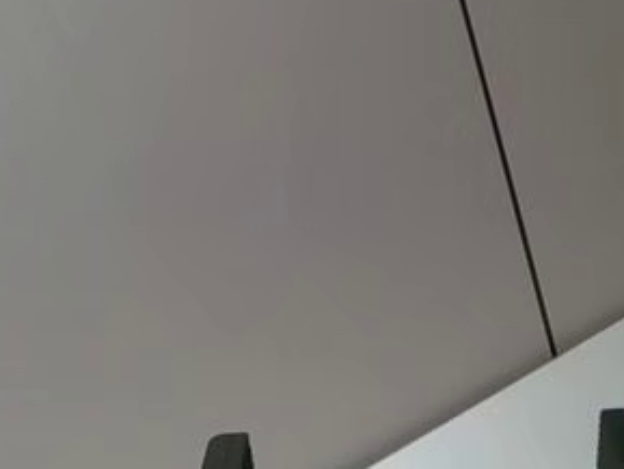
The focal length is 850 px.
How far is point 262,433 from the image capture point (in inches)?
20.99

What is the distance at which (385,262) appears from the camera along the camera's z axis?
1.771 feet

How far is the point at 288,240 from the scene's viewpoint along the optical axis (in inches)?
20.14

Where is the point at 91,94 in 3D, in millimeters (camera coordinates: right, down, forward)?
(-115, -74, 452)

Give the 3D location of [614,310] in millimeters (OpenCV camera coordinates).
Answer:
(225, 56, 622)

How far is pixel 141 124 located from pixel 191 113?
2.8 cm

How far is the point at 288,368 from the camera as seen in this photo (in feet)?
1.739

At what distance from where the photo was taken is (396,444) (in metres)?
0.572

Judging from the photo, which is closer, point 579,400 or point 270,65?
point 270,65

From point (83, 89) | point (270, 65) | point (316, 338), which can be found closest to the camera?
point (83, 89)

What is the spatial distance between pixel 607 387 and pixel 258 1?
328mm

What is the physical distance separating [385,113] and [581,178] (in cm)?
16.3

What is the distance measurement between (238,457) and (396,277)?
0.376m

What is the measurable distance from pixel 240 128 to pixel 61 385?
170 millimetres

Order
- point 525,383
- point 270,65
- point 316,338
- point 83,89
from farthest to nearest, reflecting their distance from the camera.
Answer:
point 525,383, point 316,338, point 270,65, point 83,89

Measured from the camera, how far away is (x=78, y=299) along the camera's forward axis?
473mm

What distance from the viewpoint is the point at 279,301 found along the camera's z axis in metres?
0.518

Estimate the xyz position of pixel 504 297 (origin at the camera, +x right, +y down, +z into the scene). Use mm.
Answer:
(132, 43, 580)

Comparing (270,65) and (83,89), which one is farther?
(270,65)

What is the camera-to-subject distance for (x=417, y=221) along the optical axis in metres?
0.542

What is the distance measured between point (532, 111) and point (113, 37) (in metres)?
0.274

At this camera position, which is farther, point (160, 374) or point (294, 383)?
point (294, 383)

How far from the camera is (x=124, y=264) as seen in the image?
18.84 inches
